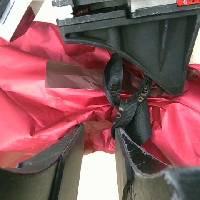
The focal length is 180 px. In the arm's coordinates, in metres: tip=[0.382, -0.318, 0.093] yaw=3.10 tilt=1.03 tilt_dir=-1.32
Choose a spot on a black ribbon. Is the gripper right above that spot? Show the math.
Black ribbon: pixel (129, 113)
Spot straight below the gripper: (108, 129)
Error right in the image ≈ 0.025 m
Error up in the image ≈ 0.014 m
Image right, in the arm's axes = (cos(yaw), sin(yaw)) = (cos(3.10), sin(3.10)) = (-0.999, 0.042)
Image up, in the arm's axes = (-sin(yaw), cos(yaw)) = (-0.042, -0.999)
Move = error right * image right + error up * image up = 0.025 * (-0.999, 0.042) + 0.014 * (-0.042, -0.999) = (-0.026, -0.013) m
Goal = tip + move = (0.382, -0.318) + (-0.026, -0.013) = (0.356, -0.331) m
Distance to move = sqrt((-0.026)^2 + (-0.013)^2) = 0.029 m
Lined up (within 0.02 m)? 0.029 >= 0.02, so no
